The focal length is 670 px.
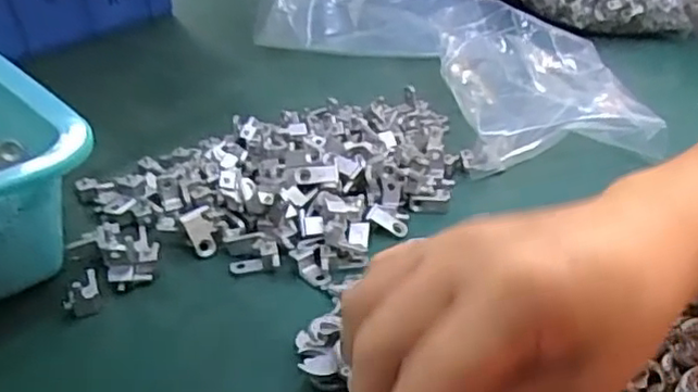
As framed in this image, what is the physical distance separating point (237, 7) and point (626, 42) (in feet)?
1.232

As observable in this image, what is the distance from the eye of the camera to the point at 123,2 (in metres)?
0.625

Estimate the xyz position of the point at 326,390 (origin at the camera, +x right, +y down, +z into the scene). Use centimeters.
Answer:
(-0.7, 8.0, 28.2)

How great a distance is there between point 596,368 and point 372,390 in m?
0.067

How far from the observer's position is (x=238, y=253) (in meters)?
0.363

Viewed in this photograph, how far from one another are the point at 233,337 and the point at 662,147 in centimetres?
28.7

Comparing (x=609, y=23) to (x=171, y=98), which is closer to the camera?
(x=171, y=98)

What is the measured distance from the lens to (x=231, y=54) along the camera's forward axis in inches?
23.16

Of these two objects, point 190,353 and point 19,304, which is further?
point 19,304

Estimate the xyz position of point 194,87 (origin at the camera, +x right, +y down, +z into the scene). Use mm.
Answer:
(-106, -78, 540)

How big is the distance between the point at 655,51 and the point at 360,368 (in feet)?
1.684

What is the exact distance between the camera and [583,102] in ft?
1.380

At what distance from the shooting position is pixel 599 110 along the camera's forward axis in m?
0.413

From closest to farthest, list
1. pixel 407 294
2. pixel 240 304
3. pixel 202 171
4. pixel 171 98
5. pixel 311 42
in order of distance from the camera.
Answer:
pixel 407 294 → pixel 240 304 → pixel 202 171 → pixel 171 98 → pixel 311 42

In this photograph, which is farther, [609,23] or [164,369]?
[609,23]

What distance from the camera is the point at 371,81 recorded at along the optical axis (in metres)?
0.564

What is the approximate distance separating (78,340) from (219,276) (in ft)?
0.211

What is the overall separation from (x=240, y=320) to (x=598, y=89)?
27.6cm

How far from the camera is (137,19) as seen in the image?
24.92 inches

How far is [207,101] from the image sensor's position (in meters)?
0.523

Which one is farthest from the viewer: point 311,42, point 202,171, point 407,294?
point 311,42

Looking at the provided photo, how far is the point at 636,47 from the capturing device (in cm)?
59.8

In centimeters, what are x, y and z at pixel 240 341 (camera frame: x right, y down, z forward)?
(-4.4, 6.4, 31.0)
